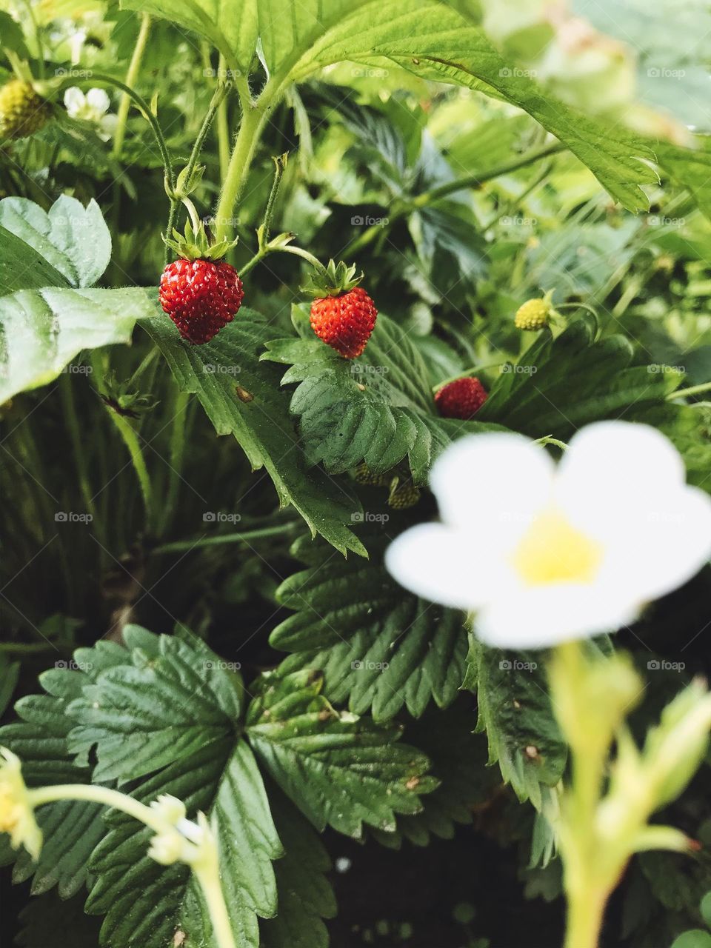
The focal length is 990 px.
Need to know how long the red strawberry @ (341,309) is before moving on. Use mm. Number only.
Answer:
16
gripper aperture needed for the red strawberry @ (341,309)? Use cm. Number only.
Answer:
1.0
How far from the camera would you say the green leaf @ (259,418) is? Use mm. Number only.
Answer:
156
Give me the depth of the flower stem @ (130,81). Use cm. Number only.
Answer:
18.7
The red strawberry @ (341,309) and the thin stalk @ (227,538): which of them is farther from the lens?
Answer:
thin stalk
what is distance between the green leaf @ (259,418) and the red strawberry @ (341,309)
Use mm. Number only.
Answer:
21
